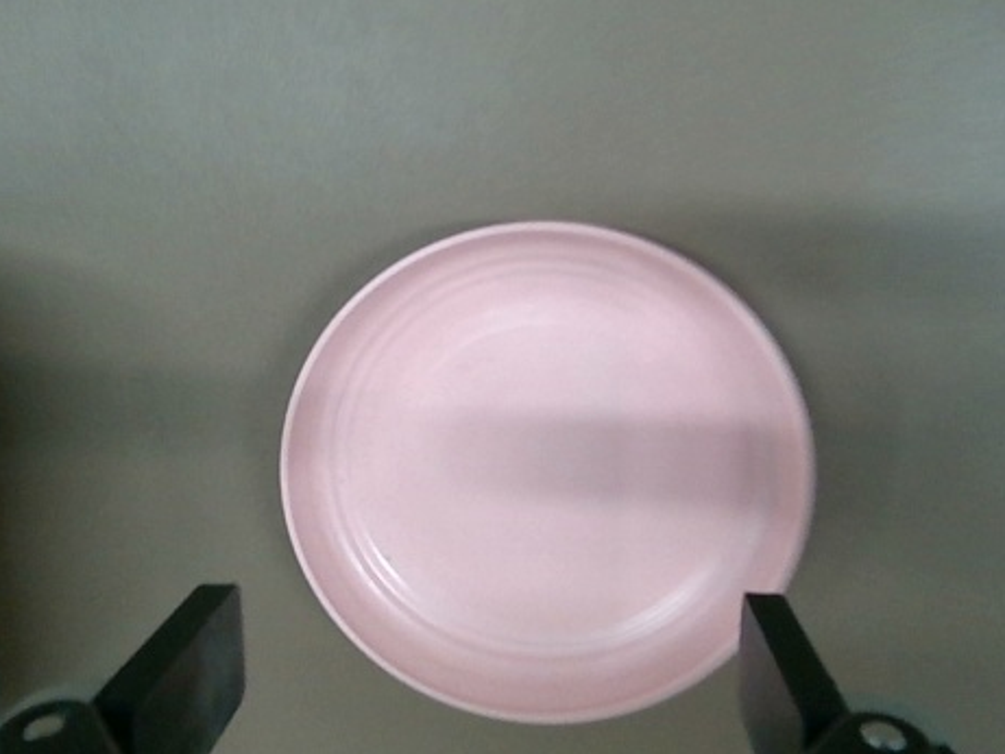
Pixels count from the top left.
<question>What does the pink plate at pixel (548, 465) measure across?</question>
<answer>It's about 20.6 cm across.</answer>
